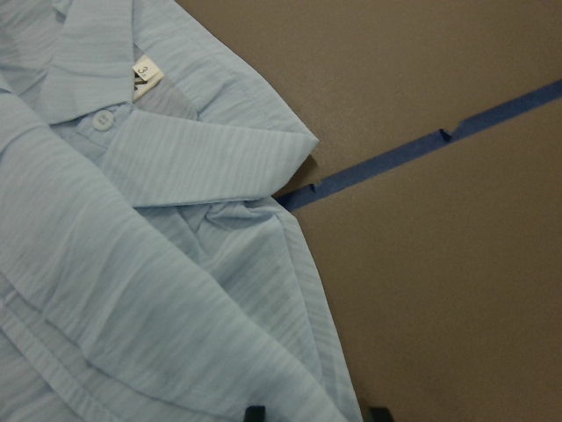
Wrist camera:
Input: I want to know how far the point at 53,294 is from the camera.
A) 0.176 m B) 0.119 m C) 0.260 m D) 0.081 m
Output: A
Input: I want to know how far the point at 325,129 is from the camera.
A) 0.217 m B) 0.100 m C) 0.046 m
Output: A
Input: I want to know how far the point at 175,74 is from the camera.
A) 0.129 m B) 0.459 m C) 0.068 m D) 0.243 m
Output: D
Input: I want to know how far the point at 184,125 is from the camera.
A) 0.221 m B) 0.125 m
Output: A
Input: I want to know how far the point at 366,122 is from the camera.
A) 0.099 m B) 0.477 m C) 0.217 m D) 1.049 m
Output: C
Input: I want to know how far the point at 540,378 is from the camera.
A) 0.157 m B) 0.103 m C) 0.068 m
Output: A
